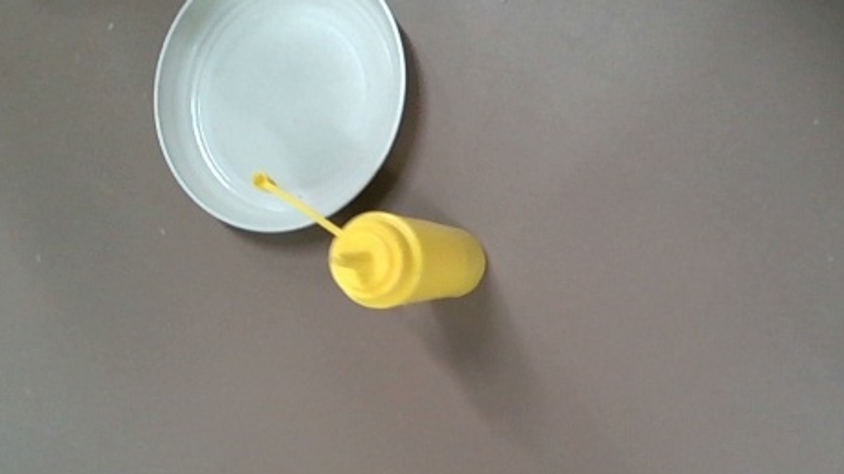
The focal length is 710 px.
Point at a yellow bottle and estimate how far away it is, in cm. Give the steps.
Location: (389, 259)
Opposite edges: (408, 219), (408, 302)
Size in pixels = 302 - 219 = 83 px
Real size ≈ 4.1 cm
Distance = focal length × real size / size in pixels = 710 × 4.1 / 83 = 35.1 cm
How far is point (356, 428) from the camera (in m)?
0.503
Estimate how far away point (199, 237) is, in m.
0.540
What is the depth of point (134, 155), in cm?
55.6
